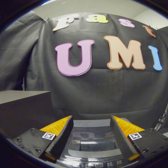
d(the spot at (x=92, y=103), the small white square tag @ (x=48, y=136)): 18.8 inches.
depth to the spot at (x=123, y=58): 16.9 inches.
estimated depth of the small white square tag @ (x=48, y=136): 2.4 inches.
nearer of the matching tag @ (x=135, y=136) and the spot at (x=96, y=52): The matching tag @ (x=135, y=136).
sensor-to-spot at (x=36, y=68) distance: 21.1 inches.
